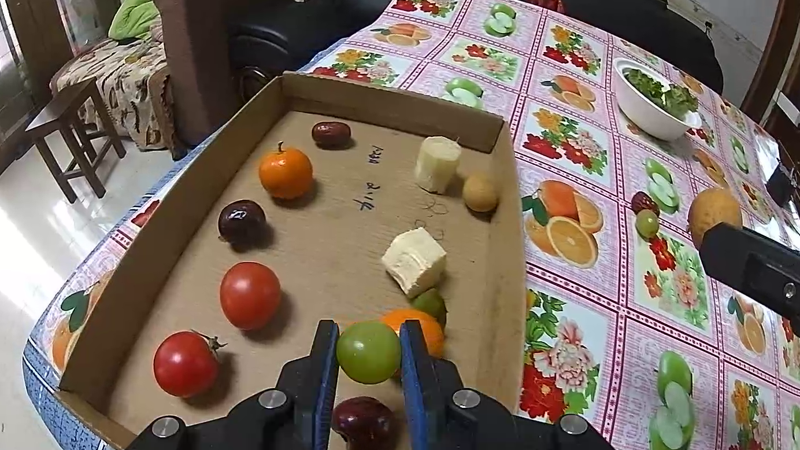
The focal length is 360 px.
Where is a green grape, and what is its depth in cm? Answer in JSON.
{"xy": [369, 353], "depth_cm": 10.7}
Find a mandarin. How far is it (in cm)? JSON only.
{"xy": [286, 172], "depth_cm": 22.3}
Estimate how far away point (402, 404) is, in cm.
16.4
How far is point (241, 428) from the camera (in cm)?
6.7
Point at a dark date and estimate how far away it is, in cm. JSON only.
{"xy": [331, 133], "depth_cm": 27.1}
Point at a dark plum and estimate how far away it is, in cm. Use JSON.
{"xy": [241, 221], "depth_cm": 20.3}
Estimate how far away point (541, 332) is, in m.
0.20
